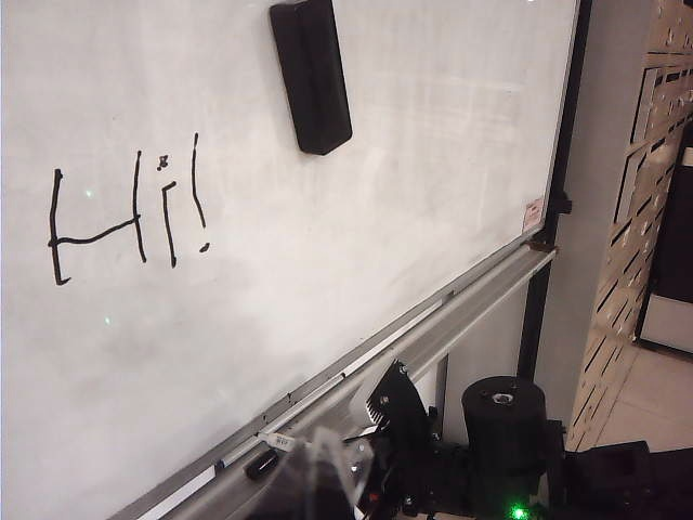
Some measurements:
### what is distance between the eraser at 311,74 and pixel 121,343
Around 25.8 centimetres.

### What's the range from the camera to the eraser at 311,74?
Around 40.7 centimetres.

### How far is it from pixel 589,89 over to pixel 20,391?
Around 105.3 centimetres.

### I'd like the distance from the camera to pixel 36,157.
Around 28.5 centimetres.

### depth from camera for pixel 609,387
Around 177.0 centimetres.

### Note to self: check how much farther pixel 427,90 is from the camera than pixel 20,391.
Around 29.5 centimetres.

